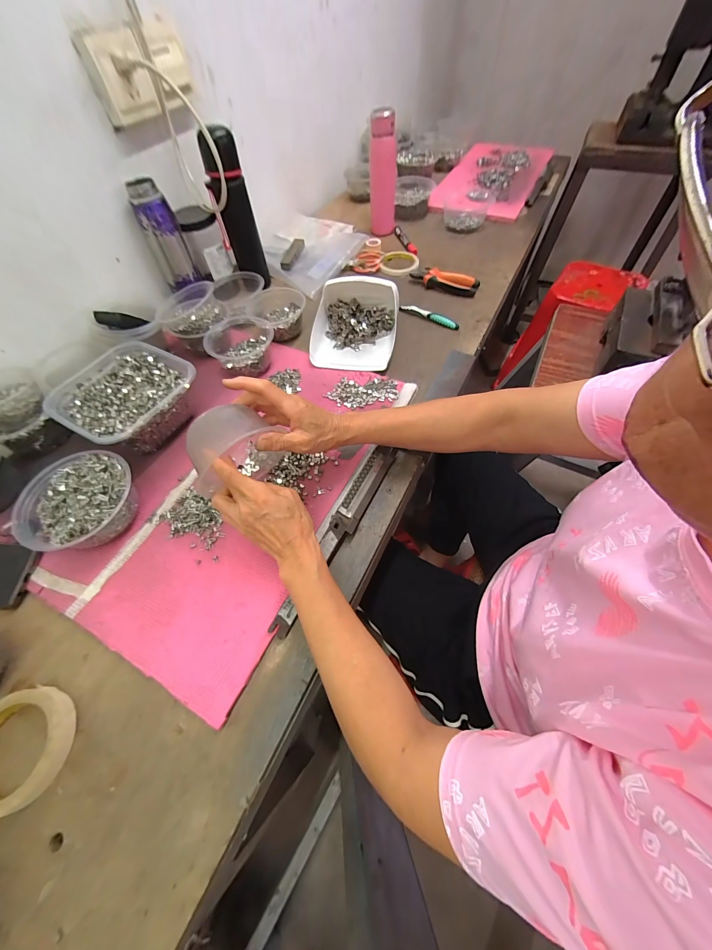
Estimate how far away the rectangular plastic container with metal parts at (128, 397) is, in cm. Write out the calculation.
Opposite edges: (42, 402), (192, 401)
Physical size across the line of sight ≈ 23.5 cm
Size in pixels = √((192 − 42)² + (402 − 401)²) = 150 px
Focal length ≈ 320 px
Depth = focal length × physical size ÷ size in pixels = 320 × 23.5 ÷ 150 = 50.1 cm
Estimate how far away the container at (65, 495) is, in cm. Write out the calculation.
Opposite edges: (13, 506), (137, 506)
Physical size across the line of sight ≈ 16.3 cm
Size in pixels = 137 − 13 = 124 px
Depth = focal length × physical size ÷ size in pixels = 320 × 16.3 ÷ 124 = 42.1 cm
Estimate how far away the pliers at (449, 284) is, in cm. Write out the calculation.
Opposite edges: (411, 274), (478, 288)
Physical size across the line of sight ≈ 15.3 cm
Size in pixels = √((478 − 411)² + (288 − 274)²) = 68 px
Depth = focal length × physical size ÷ size in pixels = 320 × 15.3 ÷ 68 = 72.0 cm
